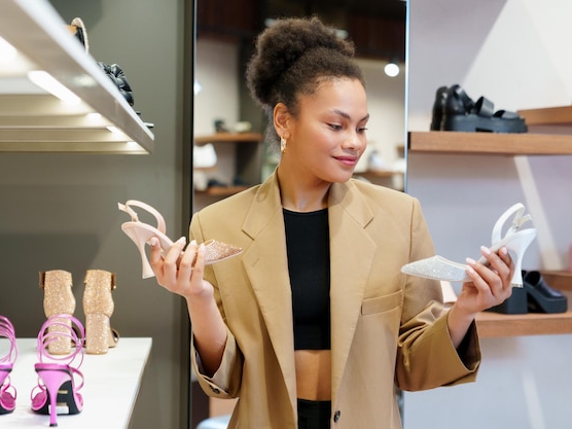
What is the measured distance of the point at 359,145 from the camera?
151 centimetres

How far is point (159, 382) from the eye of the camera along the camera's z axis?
2.51 metres

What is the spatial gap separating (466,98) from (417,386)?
1.40 metres

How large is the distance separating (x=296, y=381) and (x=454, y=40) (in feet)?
5.95

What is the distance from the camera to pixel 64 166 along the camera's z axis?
2.44m

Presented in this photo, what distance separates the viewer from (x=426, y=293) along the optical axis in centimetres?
161

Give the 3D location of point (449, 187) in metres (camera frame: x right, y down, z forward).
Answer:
(0.65, -0.11, 2.90)

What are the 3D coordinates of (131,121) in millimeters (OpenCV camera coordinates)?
(-331, -198, 1543)

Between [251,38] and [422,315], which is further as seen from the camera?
[251,38]

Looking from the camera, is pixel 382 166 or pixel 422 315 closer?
pixel 422 315

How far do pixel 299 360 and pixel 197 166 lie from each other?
1.09 m

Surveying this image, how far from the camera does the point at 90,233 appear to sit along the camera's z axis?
2452 millimetres

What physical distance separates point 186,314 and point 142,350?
36 cm

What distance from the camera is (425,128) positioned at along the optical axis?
286 cm

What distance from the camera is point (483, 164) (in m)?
2.93

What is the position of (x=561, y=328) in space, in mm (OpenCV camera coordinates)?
(1024, 425, 2691)

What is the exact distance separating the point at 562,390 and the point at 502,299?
200 cm

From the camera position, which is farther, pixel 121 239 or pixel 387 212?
pixel 121 239

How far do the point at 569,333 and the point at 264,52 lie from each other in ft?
6.02

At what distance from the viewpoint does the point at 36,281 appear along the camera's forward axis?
95.3 inches

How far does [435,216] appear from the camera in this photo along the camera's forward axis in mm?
2882
